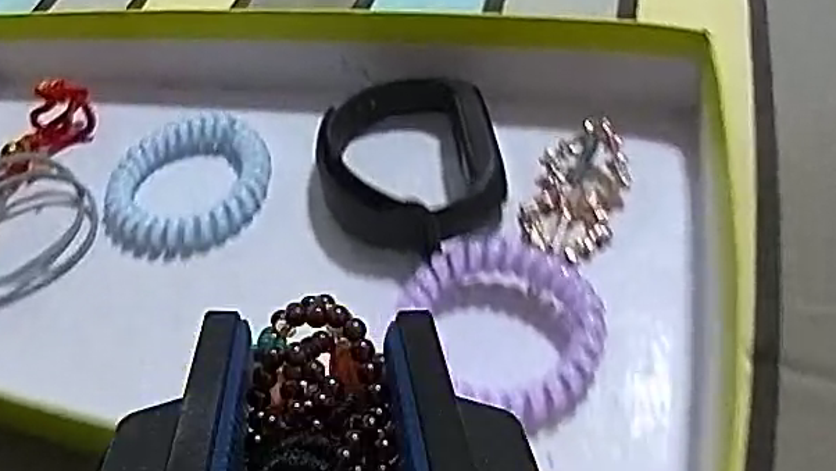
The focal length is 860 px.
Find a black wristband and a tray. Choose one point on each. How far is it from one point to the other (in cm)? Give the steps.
Black wristband: at (381, 218), depth ≈ 23.5 cm
Tray: at (64, 361), depth ≈ 23.2 cm
Difference across the image ≈ 9.9 cm
Depth difference = 23.5 - 23.2 = 0.3 cm
Distance = sqrt(difference across the image^2 + depth difference^2) = sqrt(9.9^2 + 0.3^2) = 9.9 cm
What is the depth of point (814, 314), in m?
0.196
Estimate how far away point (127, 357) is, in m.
0.230
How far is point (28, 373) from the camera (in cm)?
23.1
